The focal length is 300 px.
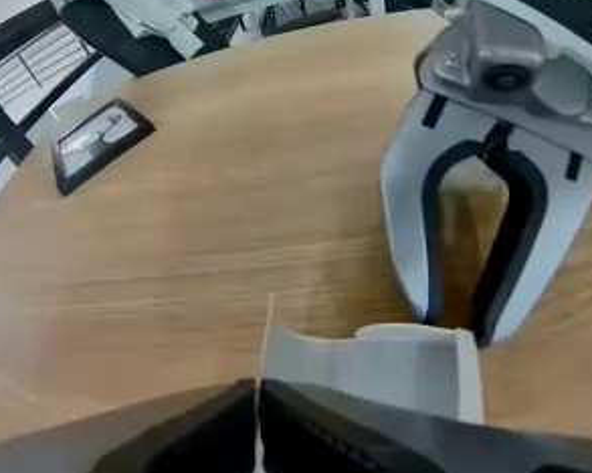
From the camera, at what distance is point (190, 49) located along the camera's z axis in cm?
74.0

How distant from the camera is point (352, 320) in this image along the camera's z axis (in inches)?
7.25

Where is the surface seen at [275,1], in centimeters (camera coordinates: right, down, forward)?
(-5.5, -93.8, 102.8)

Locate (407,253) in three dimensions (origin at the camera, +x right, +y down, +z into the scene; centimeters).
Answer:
(5.5, 0.9, 14.9)

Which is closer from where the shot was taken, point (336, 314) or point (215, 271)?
point (336, 314)

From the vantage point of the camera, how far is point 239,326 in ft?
0.638

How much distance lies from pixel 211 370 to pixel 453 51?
0.733 ft

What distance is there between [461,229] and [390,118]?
5.50 inches

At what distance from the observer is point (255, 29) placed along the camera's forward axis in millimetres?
2622

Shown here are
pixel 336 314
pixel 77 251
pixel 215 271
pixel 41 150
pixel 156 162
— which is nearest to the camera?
pixel 336 314

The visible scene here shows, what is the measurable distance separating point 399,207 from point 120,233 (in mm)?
257

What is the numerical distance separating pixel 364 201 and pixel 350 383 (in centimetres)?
13.4

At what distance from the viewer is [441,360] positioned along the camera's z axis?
0.518ft

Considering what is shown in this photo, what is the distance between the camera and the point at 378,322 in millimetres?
181

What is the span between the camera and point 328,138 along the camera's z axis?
28.9 cm

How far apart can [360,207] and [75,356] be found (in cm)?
25.7

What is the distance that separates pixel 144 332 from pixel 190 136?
24.6 centimetres

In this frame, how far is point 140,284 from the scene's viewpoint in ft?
0.755

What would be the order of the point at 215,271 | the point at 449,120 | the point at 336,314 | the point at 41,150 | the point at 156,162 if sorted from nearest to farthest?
the point at 449,120, the point at 336,314, the point at 215,271, the point at 156,162, the point at 41,150

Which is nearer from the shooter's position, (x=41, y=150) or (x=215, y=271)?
(x=215, y=271)

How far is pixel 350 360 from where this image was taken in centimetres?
16.7

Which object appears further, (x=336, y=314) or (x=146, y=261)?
(x=146, y=261)

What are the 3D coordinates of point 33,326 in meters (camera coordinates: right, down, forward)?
(-0.247, 0.089, 0.221)
